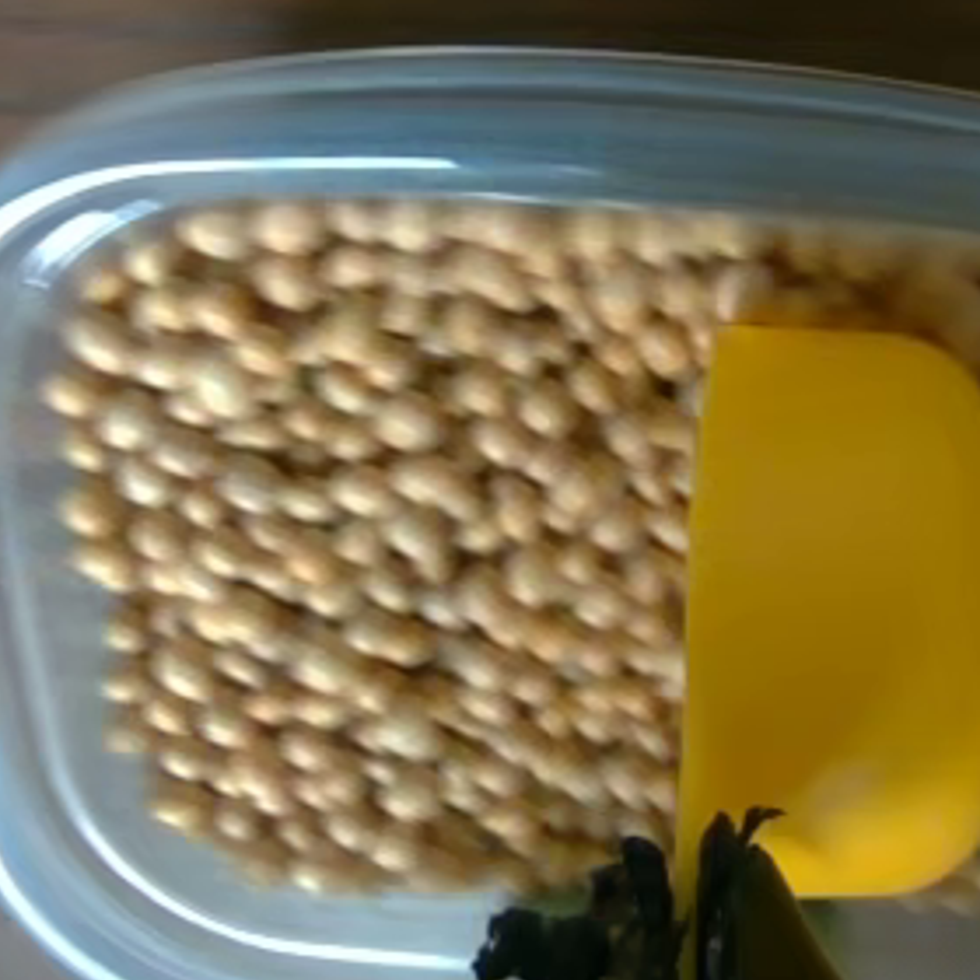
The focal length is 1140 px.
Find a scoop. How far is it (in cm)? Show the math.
Position in the image: (852, 502)
Edges: (837, 898), (862, 335)
Size in the image = sqrt((862 - 837)^2 + (898 - 335)^2) = 564 px
True size: about 5.9 cm
Distance from the camera = focal length * true size / size in the image = 1140 * 5.9 / 564 = 11.9 cm
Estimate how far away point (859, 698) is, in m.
0.114
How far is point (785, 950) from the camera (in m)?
0.074
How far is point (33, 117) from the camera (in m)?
0.166
